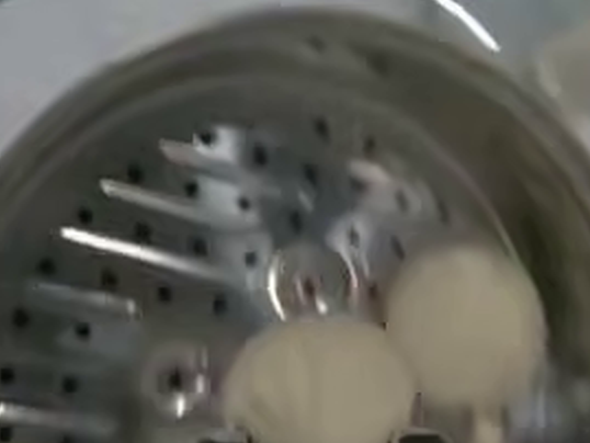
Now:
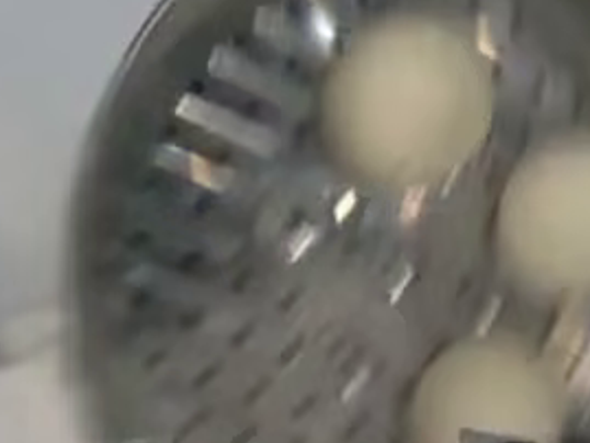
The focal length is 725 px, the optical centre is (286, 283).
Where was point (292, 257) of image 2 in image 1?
[178, 412]
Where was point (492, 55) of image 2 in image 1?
[346, 181]
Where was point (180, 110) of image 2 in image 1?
[30, 292]
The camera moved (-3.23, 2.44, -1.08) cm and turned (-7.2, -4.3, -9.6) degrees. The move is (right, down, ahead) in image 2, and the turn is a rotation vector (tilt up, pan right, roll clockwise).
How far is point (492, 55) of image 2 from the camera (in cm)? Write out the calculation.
Same point in image 1: (346, 181)
Lens distortion: small
Corrected for the turn = (346, 181) rotated by (7.2, 4.3, 9.6) degrees = (428, 101)
Shift in x = 428 − 492 = -64 px
Pixels from centre = 428 − 286 = 142 px
Depth = (focal length × move right − pixels from centre × move ahead) / shift = (725 × (-3.23) − 142 × (-1.08)) / (-64) = (-2341.75 − (-153.36)) / (-64) = -2188.39 / (-64) = 34.2 cm
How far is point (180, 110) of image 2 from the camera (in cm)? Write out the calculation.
Same point in image 1: (30, 292)
Lens distortion: small
Corrected for the turn = (30, 292) rotated by (7.2, 4.3, 9.6) degrees = (97, 164)
Shift in x = 97 − 180 = -83 px
Pixels from centre = 97 − 286 = -189 px
Depth = (focal length × move right − pixels from centre × move ahead) / shift = (725 × (-3.23) − (-189) × (-1.08)) / (-83) = (-2341.75 − 204.12) / (-83) = -2545.87 / (-83) = 30.7 cm
